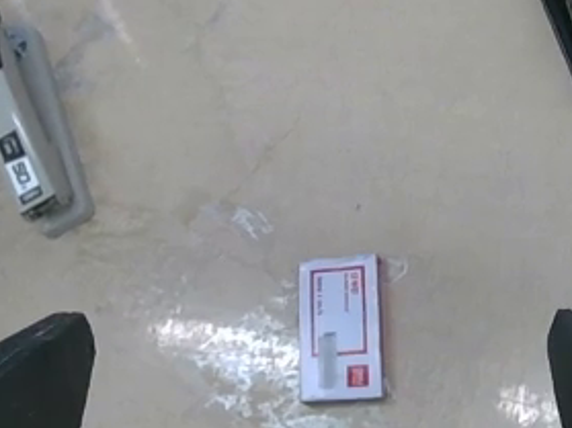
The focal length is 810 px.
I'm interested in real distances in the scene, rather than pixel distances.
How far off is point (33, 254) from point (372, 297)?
20.0 cm

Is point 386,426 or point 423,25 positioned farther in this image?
point 423,25

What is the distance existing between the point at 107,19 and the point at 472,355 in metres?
0.302

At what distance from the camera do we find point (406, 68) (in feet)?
1.397

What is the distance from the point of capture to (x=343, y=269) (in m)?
0.387

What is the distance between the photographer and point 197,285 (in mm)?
420

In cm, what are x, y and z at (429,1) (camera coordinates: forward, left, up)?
(43.6, -7.8, 11.5)

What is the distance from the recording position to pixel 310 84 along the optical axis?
1.449ft

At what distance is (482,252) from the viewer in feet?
1.244

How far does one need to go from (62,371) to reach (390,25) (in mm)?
341

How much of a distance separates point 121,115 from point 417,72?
0.172 metres

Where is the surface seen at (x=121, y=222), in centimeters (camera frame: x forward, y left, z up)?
(44.8, 9.0, -0.5)

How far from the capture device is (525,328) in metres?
0.360

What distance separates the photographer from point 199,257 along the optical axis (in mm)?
426

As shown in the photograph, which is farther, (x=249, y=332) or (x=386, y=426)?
(x=249, y=332)

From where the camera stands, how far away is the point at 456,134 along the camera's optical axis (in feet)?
1.326

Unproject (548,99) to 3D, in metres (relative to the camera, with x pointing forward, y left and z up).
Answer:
(0.395, -0.130, 0.057)

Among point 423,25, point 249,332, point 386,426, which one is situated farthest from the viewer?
point 423,25

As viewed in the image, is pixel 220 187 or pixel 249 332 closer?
pixel 249 332

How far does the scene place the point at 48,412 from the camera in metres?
0.130

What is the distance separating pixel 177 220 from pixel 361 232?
10.3 centimetres

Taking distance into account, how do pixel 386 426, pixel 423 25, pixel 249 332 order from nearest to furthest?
pixel 386 426 < pixel 249 332 < pixel 423 25

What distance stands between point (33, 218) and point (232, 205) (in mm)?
108
